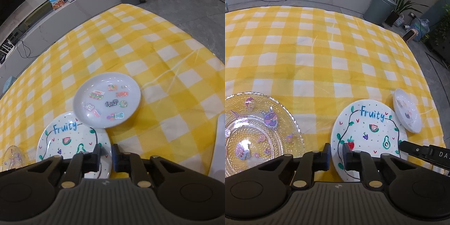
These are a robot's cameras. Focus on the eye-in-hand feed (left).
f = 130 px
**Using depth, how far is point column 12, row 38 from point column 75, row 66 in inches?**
about 67.8 in

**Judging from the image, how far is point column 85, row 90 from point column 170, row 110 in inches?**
about 5.1 in

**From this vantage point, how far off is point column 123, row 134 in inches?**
about 6.7 in

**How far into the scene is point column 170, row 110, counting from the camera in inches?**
about 6.2 in

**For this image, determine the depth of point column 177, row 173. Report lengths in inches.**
about 2.4 in

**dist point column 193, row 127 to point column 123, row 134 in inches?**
about 3.7 in

